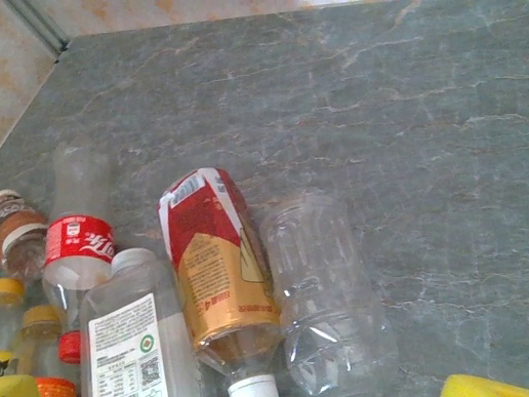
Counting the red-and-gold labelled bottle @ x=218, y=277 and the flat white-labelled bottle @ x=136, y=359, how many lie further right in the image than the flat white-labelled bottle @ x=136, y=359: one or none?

one

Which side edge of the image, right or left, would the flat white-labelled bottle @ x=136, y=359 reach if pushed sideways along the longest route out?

right

